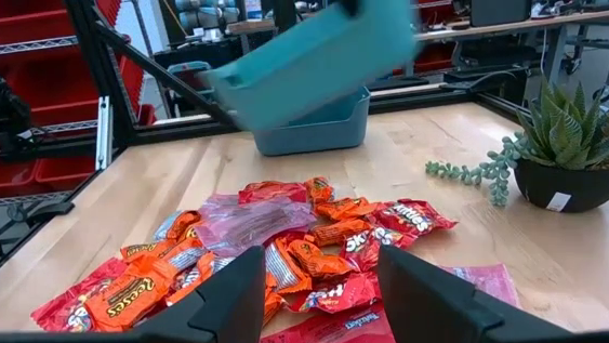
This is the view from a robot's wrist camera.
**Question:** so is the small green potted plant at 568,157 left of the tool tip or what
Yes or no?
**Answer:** no

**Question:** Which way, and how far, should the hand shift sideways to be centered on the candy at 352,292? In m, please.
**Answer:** right by 0.04 m

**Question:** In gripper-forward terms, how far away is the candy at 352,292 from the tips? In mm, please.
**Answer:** 131 mm

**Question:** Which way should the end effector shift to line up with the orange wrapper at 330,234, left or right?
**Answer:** right

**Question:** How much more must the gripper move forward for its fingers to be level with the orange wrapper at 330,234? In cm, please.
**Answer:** 21 cm

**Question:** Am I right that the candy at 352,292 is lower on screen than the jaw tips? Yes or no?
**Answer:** yes

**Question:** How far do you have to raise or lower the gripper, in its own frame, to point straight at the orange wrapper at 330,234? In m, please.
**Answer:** down by 0.10 m

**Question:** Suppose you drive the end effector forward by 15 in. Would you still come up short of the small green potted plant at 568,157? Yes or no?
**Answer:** no

